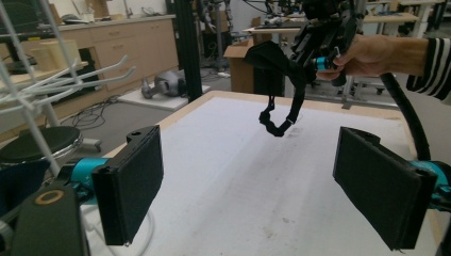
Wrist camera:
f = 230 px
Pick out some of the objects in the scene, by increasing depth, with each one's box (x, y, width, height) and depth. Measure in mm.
1. black fabric strap: [258, 74, 48, 63], 303 mm
2. black round stool: [0, 126, 83, 40], 1017 mm
3. cardboard box: [40, 39, 42, 30], 1309 mm
4. cardboard box: [223, 39, 31, 54], 2370 mm
5. wooden cabinet: [62, 18, 117, 76], 3039 mm

